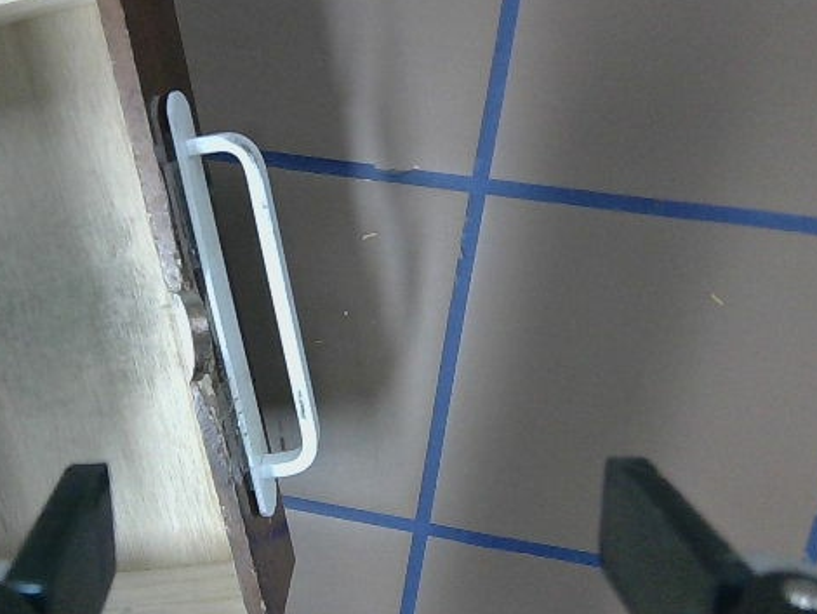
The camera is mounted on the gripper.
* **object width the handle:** 36 mm
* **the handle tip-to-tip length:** 157 mm
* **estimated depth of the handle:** 373 mm
